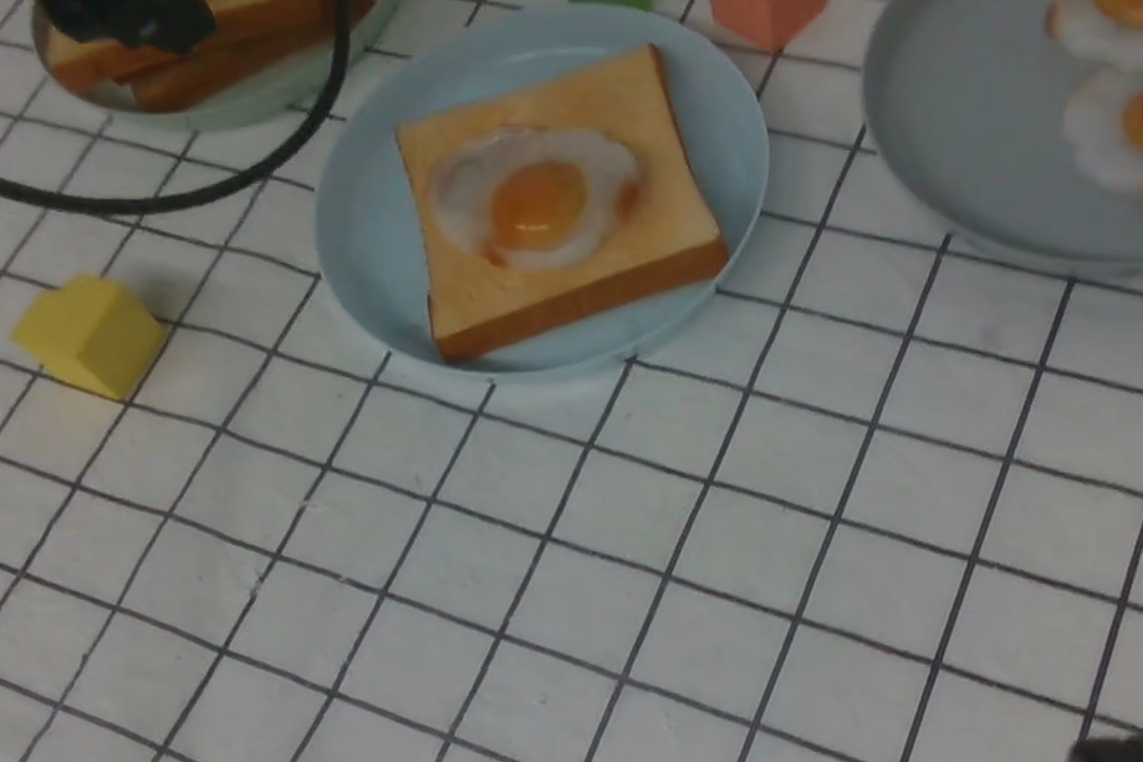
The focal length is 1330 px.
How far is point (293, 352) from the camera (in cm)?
56.7
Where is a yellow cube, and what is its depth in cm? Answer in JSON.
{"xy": [92, 335], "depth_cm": 54.5}
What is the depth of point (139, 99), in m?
0.601
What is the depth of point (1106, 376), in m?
0.480
